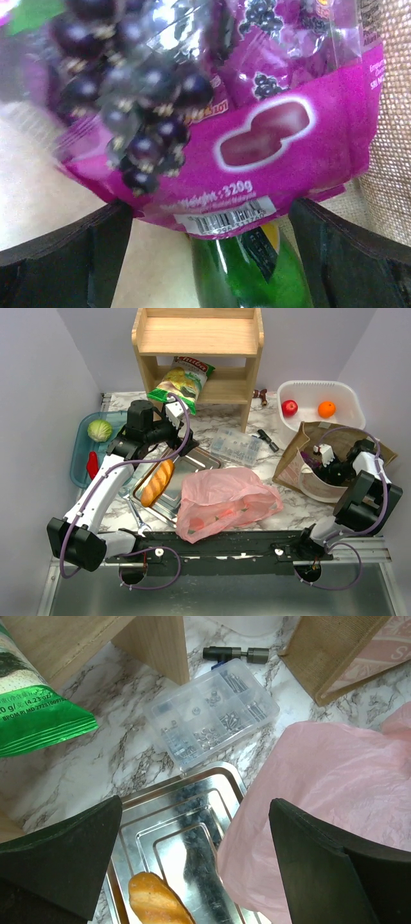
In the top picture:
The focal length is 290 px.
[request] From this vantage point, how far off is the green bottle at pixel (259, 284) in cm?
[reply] 15.5
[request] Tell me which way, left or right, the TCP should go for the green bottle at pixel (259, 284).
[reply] right
